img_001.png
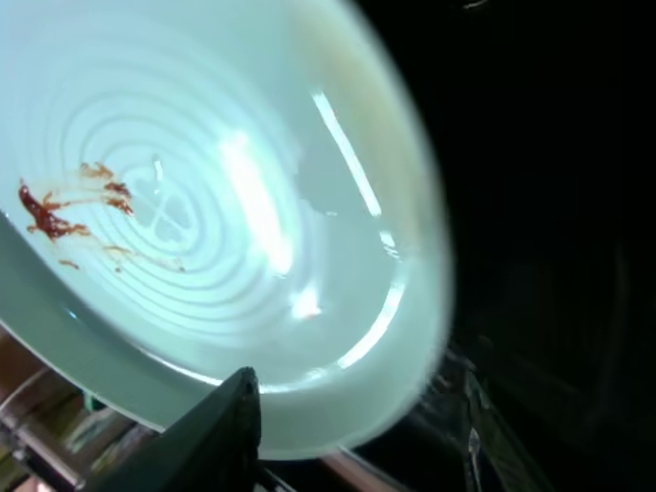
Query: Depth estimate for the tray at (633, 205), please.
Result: approximately 3.3 inches
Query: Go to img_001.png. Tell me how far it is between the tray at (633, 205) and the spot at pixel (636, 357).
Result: approximately 1.7 inches
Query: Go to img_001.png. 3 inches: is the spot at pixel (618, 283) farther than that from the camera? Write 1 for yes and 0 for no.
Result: 1
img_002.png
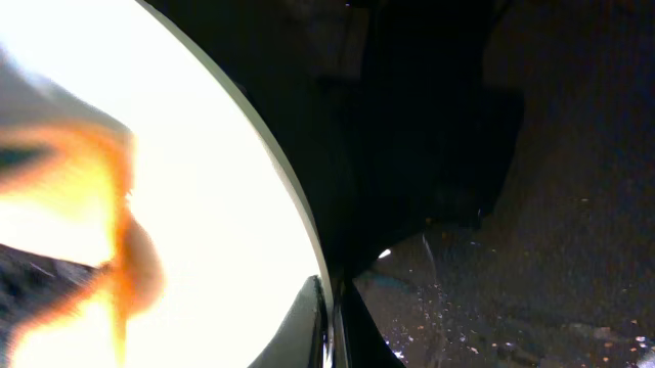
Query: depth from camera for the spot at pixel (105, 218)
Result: approximately 4.2 inches
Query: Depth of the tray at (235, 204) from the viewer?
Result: approximately 3.7 inches
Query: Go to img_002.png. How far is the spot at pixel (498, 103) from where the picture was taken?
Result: approximately 2.8 inches
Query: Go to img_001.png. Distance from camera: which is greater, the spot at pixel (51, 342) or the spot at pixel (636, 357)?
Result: the spot at pixel (51, 342)
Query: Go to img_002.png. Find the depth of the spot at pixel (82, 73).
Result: approximately 3.4 inches
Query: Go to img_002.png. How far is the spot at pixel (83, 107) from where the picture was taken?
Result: approximately 3.6 inches
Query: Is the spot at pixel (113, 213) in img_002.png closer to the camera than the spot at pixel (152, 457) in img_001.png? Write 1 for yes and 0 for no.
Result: 0
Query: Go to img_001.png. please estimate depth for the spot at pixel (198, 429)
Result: approximately 2.8 inches
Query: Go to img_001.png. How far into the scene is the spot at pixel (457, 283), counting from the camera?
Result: approximately 4.8 inches
